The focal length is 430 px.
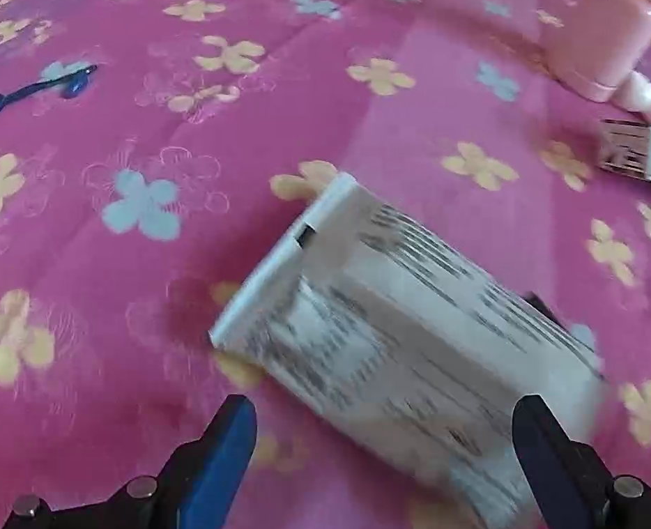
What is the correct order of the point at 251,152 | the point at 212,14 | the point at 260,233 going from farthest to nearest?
the point at 212,14
the point at 251,152
the point at 260,233

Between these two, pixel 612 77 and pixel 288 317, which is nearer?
pixel 288 317

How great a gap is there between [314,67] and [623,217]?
0.213 m

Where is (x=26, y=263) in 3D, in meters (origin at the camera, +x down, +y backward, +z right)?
(-0.003, -0.149, -0.128)

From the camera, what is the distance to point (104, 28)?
0.785ft

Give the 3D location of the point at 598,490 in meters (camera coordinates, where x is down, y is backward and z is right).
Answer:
(0.044, -0.062, 0.052)

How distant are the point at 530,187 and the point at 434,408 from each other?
0.499ft

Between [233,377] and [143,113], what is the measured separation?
0.145 metres

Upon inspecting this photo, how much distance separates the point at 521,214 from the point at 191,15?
25.4 centimetres

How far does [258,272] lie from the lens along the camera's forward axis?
143mm

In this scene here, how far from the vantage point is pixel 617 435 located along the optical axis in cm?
14.7

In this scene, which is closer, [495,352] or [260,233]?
[495,352]

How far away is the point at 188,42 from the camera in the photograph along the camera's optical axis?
0.237 m

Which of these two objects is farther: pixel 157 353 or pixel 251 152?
pixel 251 152

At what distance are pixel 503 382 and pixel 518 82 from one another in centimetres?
25.0

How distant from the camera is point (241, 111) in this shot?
209mm

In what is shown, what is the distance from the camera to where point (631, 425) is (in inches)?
5.92

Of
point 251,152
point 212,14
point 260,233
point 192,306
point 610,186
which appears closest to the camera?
point 192,306

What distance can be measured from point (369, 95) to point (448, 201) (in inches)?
3.20

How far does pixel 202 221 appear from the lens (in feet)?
0.563

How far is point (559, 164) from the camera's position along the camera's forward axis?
23.2 centimetres

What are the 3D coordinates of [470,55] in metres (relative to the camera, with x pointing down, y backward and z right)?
(-0.160, -0.283, 0.104)

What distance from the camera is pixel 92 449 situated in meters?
0.120
